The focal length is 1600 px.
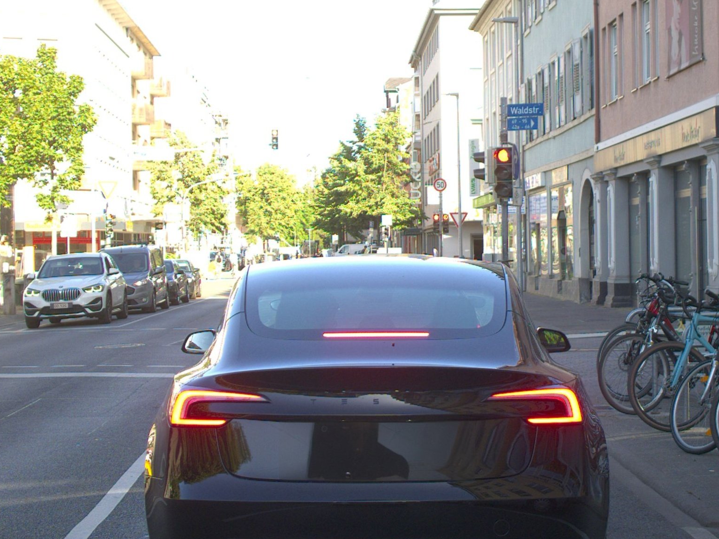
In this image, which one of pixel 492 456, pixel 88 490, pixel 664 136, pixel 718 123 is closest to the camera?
pixel 492 456

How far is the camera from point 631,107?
37028 mm

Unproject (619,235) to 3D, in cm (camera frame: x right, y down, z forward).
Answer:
(635, -83, 3897)

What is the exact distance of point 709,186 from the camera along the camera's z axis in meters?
30.0

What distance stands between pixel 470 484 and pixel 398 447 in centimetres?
29

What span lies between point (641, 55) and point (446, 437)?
3094 cm

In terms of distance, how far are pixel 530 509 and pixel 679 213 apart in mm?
27165

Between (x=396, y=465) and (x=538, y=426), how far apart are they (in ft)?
1.76

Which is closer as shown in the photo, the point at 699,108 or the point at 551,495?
the point at 551,495

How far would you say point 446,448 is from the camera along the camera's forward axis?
5.80 meters

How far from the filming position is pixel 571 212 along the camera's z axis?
178 feet

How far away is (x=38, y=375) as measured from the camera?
63.4 feet

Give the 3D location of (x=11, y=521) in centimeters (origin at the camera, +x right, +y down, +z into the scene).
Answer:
(-192, 139, 886)

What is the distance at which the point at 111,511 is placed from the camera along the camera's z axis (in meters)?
9.18

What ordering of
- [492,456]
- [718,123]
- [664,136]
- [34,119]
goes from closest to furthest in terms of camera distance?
[492,456] < [718,123] < [664,136] < [34,119]

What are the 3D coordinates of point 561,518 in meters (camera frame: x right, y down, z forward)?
(0.73, 0.89, 5.77)

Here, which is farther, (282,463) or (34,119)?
(34,119)

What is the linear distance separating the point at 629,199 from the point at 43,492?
93.9 feet

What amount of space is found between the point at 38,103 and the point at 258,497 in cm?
4004

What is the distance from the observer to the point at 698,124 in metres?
29.4

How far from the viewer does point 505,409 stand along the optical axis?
5749 mm

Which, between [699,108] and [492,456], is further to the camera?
[699,108]

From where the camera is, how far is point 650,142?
1348 inches
